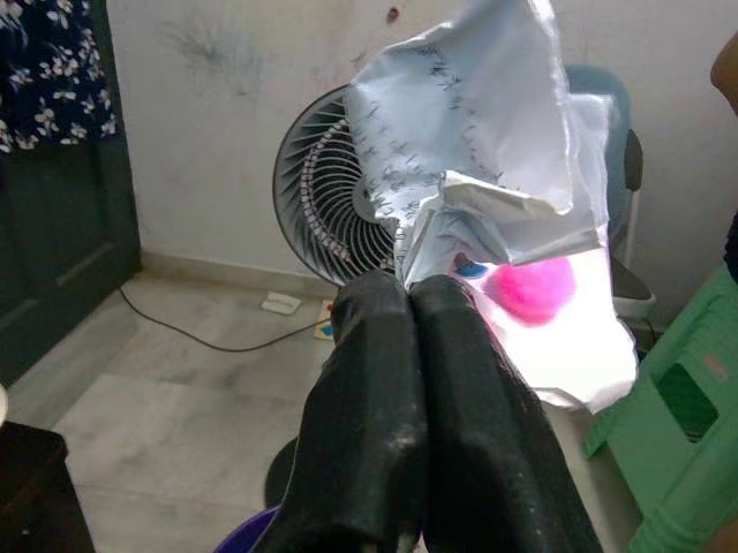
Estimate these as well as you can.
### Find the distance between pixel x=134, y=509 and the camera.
Roughly 0.852 meters.

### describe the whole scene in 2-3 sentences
A black two-fingered gripper is in the foreground, with a crumpled white and silvery sheet just past its tips. Behind it are a round grey fan and a blue-grey chair against a scuffed pale wall, with a dark door and a floral cloth on the left. A green plastic stool is on the right next to part of a person, and a dark cable runs across the light tiled floor.

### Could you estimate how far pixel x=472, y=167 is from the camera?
Roughly 0.124 meters.

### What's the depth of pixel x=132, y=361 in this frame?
Roughly 1.142 meters.

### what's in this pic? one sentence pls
Black gripper fingers reach toward a crumpled white and silvery sheet with a bright pink patch on it, with a round fan behind it in a room with pale walls.

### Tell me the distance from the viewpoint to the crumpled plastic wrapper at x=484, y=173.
Roughly 0.120 meters.

